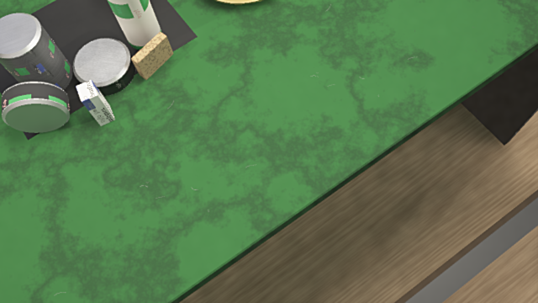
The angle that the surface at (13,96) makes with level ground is 14°.
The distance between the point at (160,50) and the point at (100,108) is 12 cm.
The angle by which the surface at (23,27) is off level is 0°.
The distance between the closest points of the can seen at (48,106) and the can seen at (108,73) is 3 cm.
